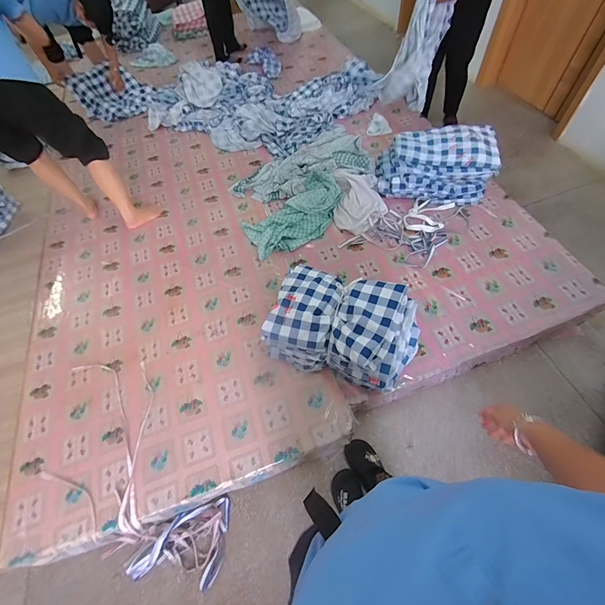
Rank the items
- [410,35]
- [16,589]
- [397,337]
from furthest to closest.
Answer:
[410,35] → [16,589] → [397,337]

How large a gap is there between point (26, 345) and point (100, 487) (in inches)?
30.22

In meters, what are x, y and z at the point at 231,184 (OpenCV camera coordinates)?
(-0.428, -0.721, 1.895)

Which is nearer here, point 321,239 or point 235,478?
point 235,478

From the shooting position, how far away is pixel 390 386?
1160 mm

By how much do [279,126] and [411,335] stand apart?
5.362 ft

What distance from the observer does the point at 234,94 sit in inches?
87.20

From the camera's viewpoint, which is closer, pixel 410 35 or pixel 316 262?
pixel 316 262

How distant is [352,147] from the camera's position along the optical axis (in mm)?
1863

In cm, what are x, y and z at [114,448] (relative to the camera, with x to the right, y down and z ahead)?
(-69.0, 53.2, 116.5)

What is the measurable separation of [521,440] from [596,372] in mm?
1178

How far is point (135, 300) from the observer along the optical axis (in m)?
1.509

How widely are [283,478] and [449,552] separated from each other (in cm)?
119.7

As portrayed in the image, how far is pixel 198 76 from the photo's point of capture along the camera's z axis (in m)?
2.114

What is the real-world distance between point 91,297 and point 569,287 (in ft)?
7.106

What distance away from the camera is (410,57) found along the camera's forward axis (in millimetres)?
1837

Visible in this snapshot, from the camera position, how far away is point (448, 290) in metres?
1.351

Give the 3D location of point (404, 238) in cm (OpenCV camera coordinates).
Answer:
(49.5, -31.2, 151.1)

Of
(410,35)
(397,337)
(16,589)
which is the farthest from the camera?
(410,35)

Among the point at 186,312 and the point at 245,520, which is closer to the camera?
the point at 245,520

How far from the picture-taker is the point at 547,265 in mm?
1381

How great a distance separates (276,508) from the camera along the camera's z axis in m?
1.219

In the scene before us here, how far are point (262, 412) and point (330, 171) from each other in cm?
125.9
